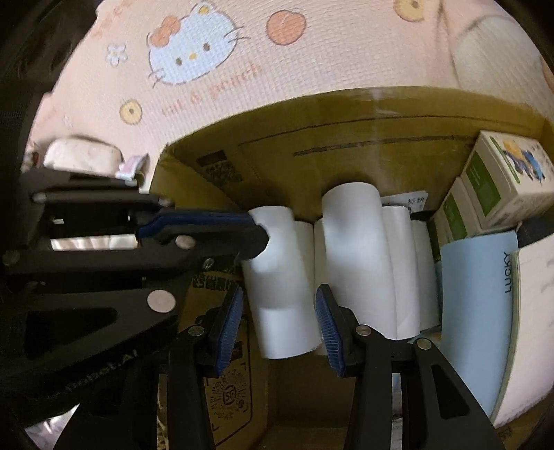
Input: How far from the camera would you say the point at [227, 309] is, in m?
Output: 0.097 m.
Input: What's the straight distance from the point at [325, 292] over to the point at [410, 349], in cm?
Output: 5.5 cm.
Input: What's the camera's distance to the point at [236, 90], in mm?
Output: 330 mm.
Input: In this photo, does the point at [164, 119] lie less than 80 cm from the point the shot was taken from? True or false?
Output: True.
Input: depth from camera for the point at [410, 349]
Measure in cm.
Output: 6.7 cm.
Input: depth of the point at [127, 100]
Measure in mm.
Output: 307 mm.
